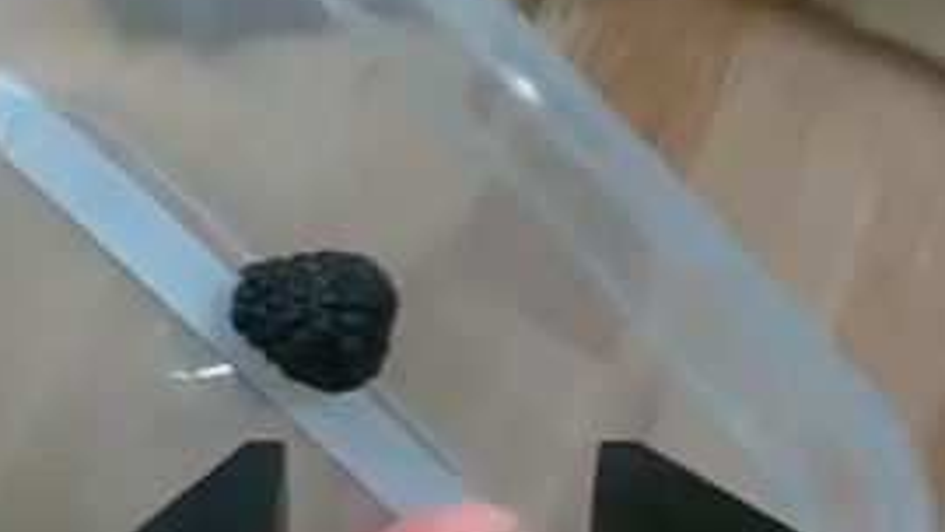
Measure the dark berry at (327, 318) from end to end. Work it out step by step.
Real size ≈ 2.7 cm
Opposite edges: (237, 288), (390, 339)
Size in the image = √((390 - 237)² + (339 - 288)²) = 161 px
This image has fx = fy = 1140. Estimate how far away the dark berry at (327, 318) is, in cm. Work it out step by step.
Distance = focal length × real size / size in the image = 1140 × 2.7 / 161 = 19.1 cm
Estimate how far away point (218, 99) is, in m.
0.206
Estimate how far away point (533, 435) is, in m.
0.215
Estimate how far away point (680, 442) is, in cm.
22.4
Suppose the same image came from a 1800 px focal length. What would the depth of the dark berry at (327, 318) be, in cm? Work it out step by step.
Distance = focal length × real size / size in the image = 1800 × 2.7 / 161 = 30.2 cm
